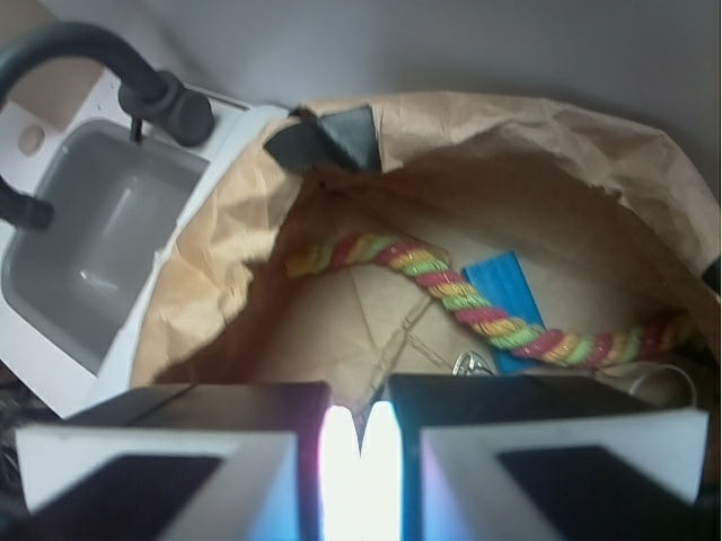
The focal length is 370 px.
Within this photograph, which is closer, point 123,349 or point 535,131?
point 535,131

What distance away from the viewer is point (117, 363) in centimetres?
25.0

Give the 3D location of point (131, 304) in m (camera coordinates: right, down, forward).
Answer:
(-0.201, 0.028, 0.345)

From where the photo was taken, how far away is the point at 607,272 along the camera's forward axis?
0.196 m

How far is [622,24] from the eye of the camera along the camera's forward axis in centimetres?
10.6

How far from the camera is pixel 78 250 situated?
358 millimetres

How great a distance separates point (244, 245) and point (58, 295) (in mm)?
307

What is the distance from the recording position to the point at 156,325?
120 mm

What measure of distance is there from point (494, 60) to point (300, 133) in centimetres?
8.7

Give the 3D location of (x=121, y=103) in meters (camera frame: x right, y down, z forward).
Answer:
(-0.168, -0.130, 0.269)

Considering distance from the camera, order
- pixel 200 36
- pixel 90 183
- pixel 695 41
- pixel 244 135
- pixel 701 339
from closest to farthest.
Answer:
pixel 695 41 < pixel 701 339 < pixel 200 36 < pixel 244 135 < pixel 90 183

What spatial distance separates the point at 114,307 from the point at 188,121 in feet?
0.636

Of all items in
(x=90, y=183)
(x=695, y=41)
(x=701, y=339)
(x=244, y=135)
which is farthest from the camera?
(x=90, y=183)

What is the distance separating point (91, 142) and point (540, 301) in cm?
39.1

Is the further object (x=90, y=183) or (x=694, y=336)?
(x=90, y=183)

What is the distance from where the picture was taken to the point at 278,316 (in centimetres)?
23.4

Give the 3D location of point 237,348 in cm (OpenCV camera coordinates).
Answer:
(-6.7, 4.6, 23.5)

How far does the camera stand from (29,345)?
0.952 feet

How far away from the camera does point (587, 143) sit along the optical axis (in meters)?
0.127

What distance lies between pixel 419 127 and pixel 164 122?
8.64 inches

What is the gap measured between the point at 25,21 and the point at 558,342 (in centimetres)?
44.1

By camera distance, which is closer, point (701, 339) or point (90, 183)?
point (701, 339)

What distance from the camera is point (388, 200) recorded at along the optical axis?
0.230m
